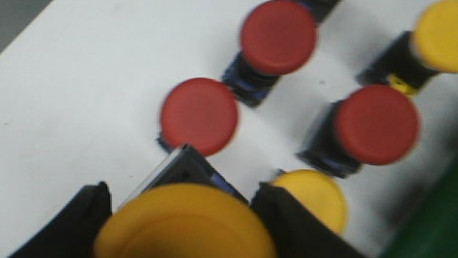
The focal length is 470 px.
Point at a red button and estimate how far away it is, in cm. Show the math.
Location: (198, 116)
Endpoints: (162, 105), (236, 125)
Size in the image = sqrt((236 - 162)**2 + (125 - 105)**2) = 77 px
True size ~ 3.6 cm
Distance = focal length * true size / size in the image = 470 * 3.6 / 77 = 22.0 cm
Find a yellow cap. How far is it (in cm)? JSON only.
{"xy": [452, 29], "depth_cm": 22.9}
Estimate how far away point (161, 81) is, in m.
0.301
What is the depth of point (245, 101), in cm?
29.2
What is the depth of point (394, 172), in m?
0.290
